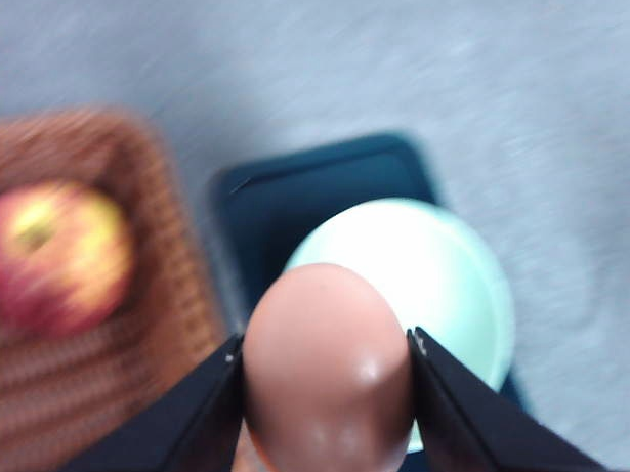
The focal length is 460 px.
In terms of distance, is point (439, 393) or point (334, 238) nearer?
point (439, 393)

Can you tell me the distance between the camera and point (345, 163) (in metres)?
0.351

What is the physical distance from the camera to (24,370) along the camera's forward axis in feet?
0.858

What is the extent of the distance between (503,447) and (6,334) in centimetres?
27.6

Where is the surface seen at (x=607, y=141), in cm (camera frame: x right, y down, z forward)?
(26.9, -8.7, 42.0)

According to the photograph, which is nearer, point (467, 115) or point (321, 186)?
point (321, 186)

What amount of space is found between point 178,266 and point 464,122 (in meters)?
0.271

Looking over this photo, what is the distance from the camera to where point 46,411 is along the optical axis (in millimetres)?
258

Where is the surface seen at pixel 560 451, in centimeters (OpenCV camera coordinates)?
(3.9, 3.4, 7.3)

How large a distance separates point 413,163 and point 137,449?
0.319 meters

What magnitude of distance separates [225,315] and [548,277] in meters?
0.250

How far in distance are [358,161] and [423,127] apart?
0.070 m

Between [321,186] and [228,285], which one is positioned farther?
[321,186]

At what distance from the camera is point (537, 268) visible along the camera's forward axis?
364 millimetres

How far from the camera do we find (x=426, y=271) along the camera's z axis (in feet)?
1.015

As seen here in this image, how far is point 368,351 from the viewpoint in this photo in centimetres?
10.1

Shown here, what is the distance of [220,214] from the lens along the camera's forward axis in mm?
317

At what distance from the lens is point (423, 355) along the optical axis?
0.360 feet

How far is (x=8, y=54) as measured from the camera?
323mm

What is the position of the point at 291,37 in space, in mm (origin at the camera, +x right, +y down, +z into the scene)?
(-19, -162, 379)

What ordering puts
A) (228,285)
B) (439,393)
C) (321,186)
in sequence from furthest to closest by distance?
(321,186), (228,285), (439,393)

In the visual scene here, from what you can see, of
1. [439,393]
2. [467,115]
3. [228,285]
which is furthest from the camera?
[467,115]

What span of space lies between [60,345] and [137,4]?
252 millimetres
